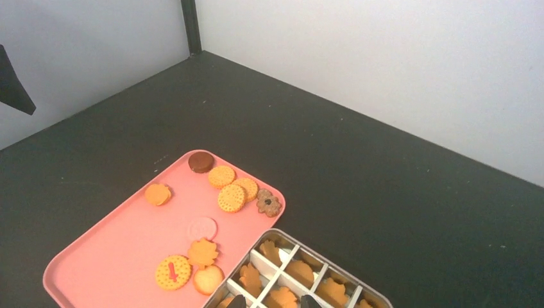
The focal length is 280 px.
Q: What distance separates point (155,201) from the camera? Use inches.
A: Approximately 17.5 inches.
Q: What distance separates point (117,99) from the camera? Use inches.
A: Approximately 26.2 inches.
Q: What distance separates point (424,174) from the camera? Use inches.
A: Approximately 20.7 inches.
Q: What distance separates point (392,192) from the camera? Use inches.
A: Approximately 19.4 inches.
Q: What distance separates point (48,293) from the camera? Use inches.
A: Approximately 14.1 inches.
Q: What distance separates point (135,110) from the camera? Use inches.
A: Approximately 25.2 inches.
